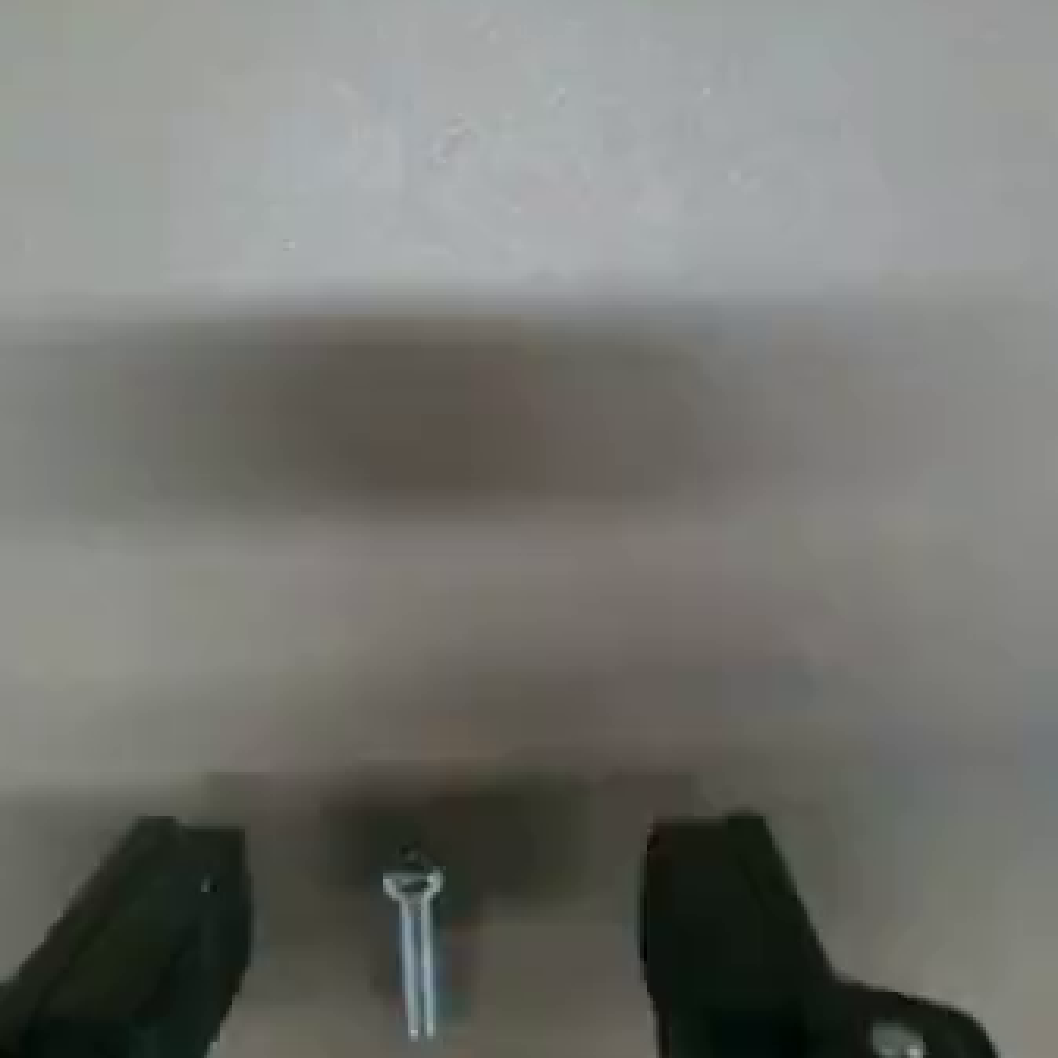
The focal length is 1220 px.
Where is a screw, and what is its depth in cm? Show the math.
Location: (419, 943)
Opposite edges: (412, 849), (412, 1040)
Size in the image = 1040 - 849 = 191 px
True size ≈ 3.0 cm
Depth = focal length * true size / size in the image = 1220 * 3.0 / 191 = 19.2 cm
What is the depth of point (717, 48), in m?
0.17
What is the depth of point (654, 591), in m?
0.18
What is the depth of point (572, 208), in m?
0.17
